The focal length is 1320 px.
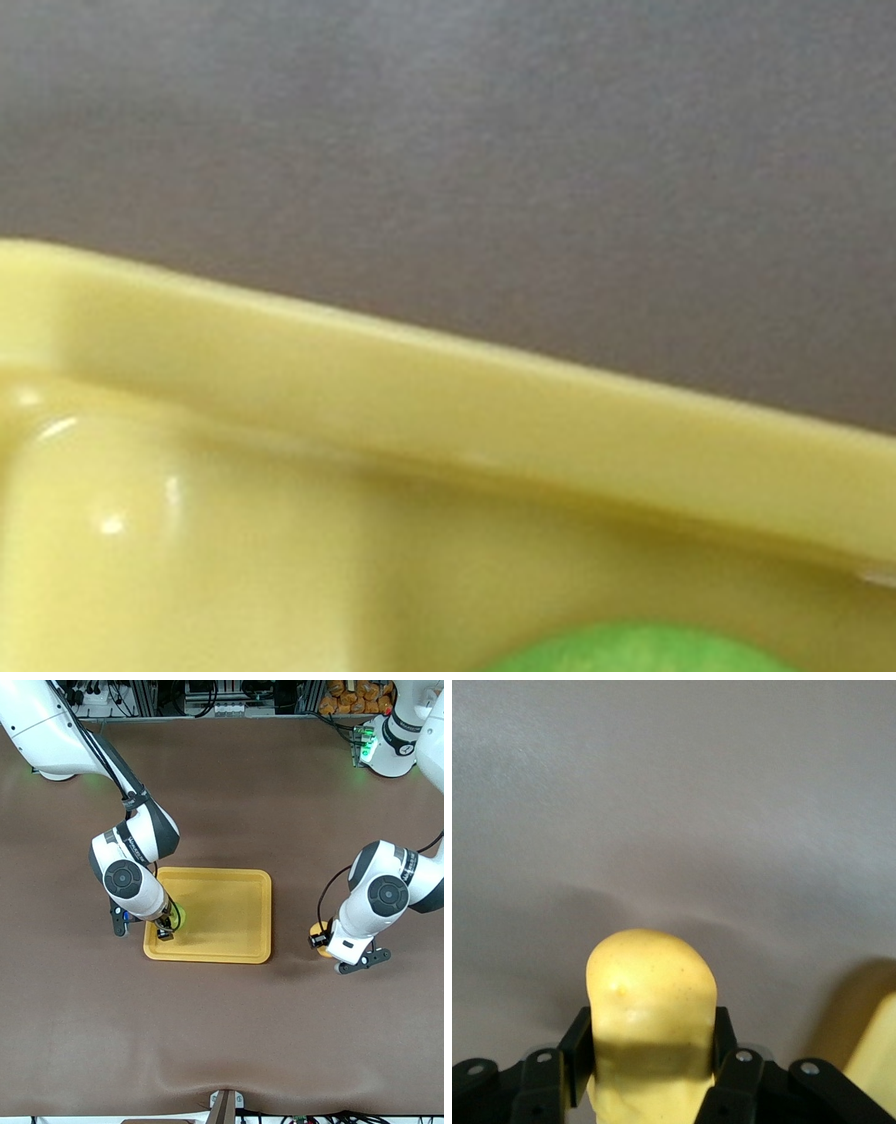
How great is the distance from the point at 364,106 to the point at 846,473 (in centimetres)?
7.7

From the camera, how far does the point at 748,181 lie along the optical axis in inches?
6.68

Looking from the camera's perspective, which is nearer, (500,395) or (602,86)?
(500,395)

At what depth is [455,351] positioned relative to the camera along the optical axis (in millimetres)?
143

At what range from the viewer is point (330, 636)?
179mm

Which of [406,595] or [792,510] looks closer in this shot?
[792,510]

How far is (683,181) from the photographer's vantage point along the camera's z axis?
0.560 feet

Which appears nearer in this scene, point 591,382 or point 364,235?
point 591,382

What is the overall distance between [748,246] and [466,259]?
0.121 feet

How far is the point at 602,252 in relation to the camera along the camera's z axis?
17.3 centimetres

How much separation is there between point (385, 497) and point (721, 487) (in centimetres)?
5.0

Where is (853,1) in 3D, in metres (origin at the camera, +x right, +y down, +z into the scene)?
(0.052, -0.043, 0.165)

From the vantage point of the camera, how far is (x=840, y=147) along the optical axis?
168mm

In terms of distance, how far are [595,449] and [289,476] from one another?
1.91 inches

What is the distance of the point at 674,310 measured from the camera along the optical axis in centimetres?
17.3

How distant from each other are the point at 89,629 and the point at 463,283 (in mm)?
66

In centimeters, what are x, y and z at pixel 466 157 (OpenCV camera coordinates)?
(0.3, -2.3, 17.3)

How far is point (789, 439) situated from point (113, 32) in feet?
0.323

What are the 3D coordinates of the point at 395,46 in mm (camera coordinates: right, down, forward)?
(-6, -36, 172)

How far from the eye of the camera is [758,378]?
173 mm

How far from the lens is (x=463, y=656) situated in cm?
17.7
